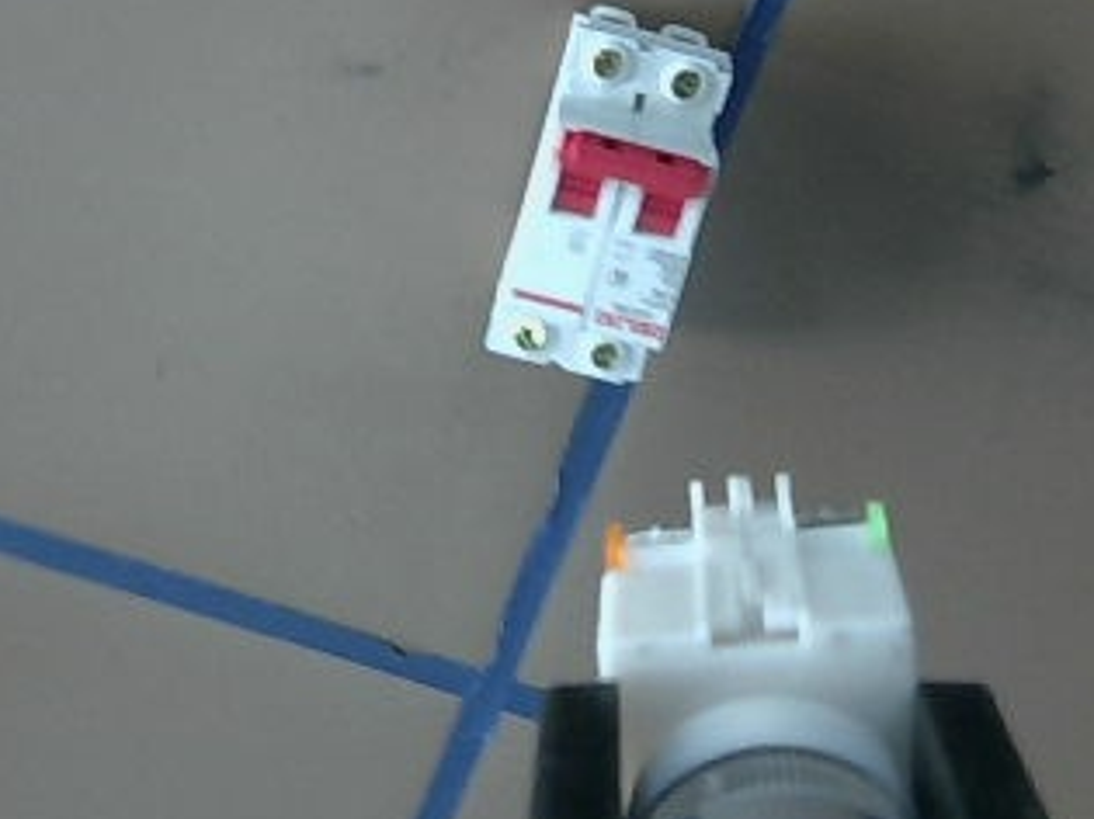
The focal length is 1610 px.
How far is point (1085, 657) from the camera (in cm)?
45.6
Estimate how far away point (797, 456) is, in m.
0.440
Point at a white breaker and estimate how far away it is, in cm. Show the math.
Pixel: (623, 192)
Edge pixels: (566, 368), (664, 28)
Span in pixels = √((664 - 566)² + (368 - 28)²) = 354 px
Actual span ≈ 8.0 cm
Distance = focal length × actual span / span in pixels = 1610 × 8.0 / 354 = 36.4 cm
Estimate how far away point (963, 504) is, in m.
0.445
